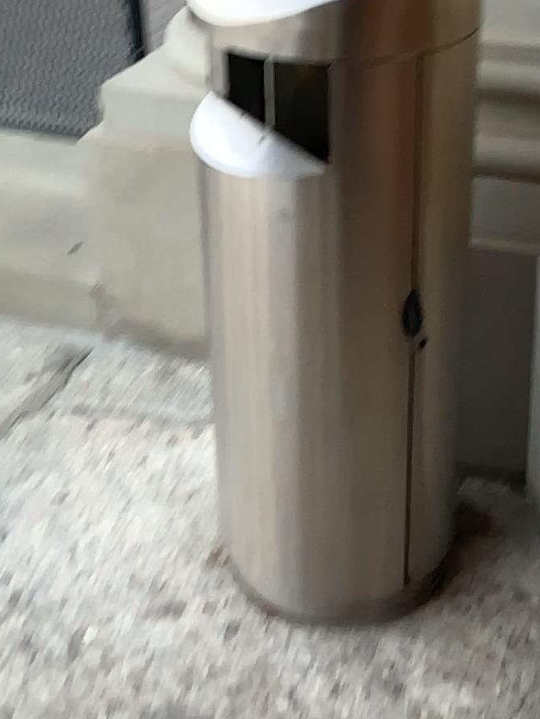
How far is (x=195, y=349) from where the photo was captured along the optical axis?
2.77m

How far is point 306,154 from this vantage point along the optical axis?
174 cm

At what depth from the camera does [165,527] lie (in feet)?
7.55

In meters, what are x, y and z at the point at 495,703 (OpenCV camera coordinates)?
(0.33, 0.50, 1.93)

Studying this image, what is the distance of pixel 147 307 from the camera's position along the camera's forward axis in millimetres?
2784

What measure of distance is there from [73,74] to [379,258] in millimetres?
1599

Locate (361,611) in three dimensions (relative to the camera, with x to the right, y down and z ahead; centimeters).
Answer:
(15, 40, 208)

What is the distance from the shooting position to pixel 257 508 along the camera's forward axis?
202 cm

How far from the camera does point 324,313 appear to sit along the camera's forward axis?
1765mm

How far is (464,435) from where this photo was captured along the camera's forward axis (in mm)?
2296

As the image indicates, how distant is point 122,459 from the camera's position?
2.48 meters

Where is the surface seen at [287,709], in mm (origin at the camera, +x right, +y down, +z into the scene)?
(28, 511, 1942)

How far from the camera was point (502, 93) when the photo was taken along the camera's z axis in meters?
2.08
